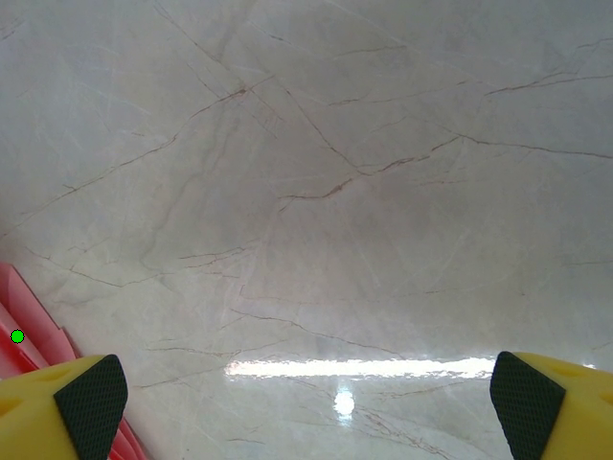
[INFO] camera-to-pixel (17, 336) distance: 18.4cm
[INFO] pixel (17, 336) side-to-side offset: left 14.2cm
